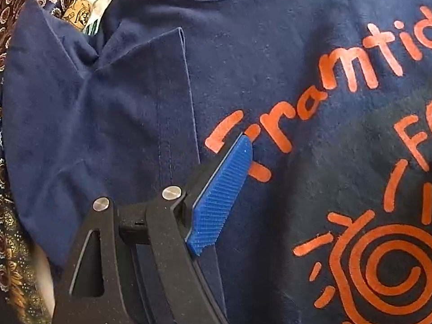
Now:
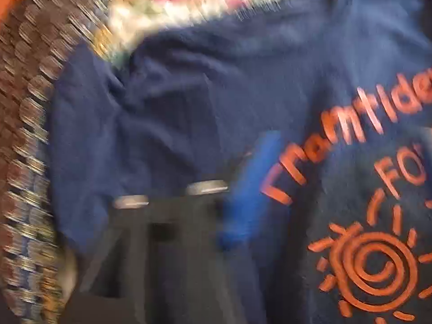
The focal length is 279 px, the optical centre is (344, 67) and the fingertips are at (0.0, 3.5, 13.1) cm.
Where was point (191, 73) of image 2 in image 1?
[168, 27]
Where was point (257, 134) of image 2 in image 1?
[235, 89]
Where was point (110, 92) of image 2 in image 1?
[81, 61]
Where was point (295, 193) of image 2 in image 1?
[279, 167]
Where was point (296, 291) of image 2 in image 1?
[281, 309]
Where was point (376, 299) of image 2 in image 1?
[393, 319]
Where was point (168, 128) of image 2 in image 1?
[136, 93]
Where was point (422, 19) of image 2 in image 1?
out of view
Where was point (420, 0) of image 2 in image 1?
out of view
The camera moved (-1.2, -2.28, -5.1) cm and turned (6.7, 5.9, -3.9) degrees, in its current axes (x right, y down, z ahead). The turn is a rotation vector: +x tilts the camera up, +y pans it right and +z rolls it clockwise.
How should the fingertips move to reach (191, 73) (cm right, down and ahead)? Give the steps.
Same point in image 1: (168, 27)
Lens distortion: too large to triangulate
Depth by eye ≈ 19.8 cm
Right of the camera ≈ -12.2 cm
Down from the camera ≈ 0.5 cm
Offset = (right, down, depth) − fingertips = (-12.2, 0.5, 19.8) − (0.0, 3.5, 13.1) = (-12.2, -3.0, 6.7) cm
Between the fingers? no
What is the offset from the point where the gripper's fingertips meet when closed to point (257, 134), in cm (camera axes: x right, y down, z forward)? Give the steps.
Same point in image 1: (235, 89)
Lens distortion: small
Corrected for the turn = (235, 89) rotated by (-6.7, -5.9, 3.9) degrees = (196, 115)
Shift in x = 196 − 257 = -61 px
Pixels from centre = 196 − 344 = -148 px
Depth = (focal length × move right − pixels from centre × move ahead) ÷ shift = (279 × (-1.2) − (-148) × (-5.1)) ÷ (-61) = (-334.8 − 754.8) ÷ (-61) = -1089.6 ÷ (-61) = 17.9 cm
Right of the camera ≈ -5.9 cm
Down from the camera ≈ 4.6 cm
Offset = (right, down, depth) − fingertips = (-5.9, 4.6, 17.9) − (0.0, 3.5, 13.1) = (-5.9, 1.1, 4.8) cm
Between the fingers? no
